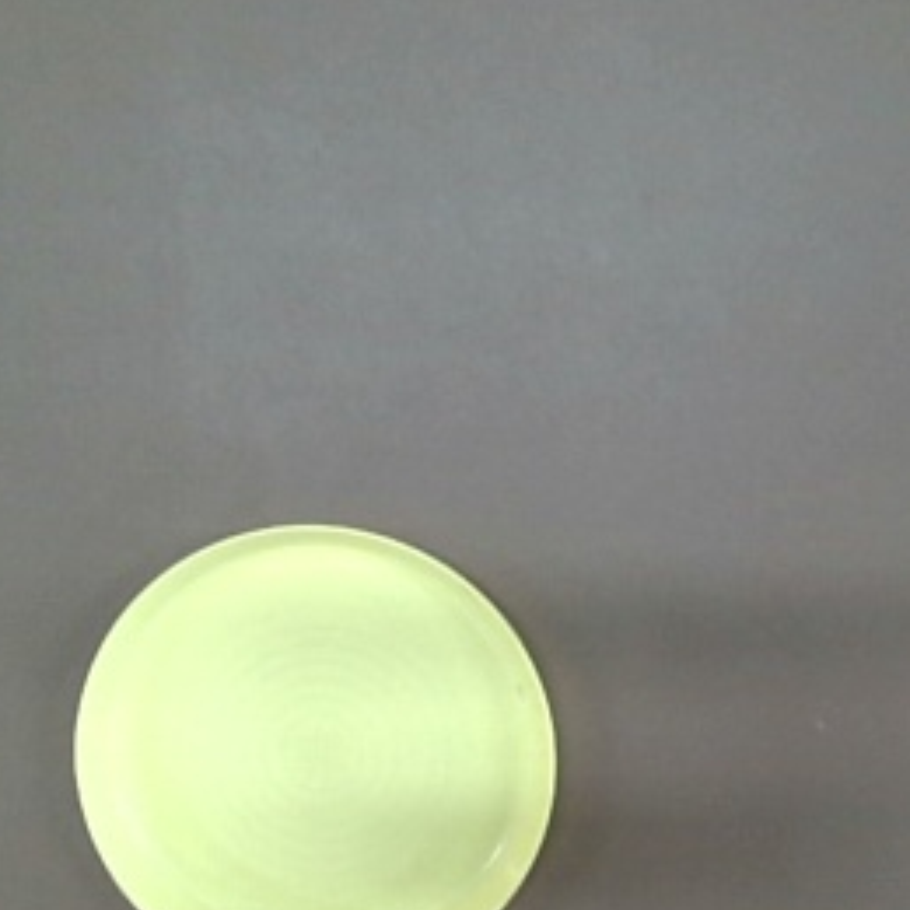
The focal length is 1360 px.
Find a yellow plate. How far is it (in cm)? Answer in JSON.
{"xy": [316, 733], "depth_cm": 53.6}
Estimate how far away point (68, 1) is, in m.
0.488
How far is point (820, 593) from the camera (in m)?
0.527
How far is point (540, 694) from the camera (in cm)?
52.4
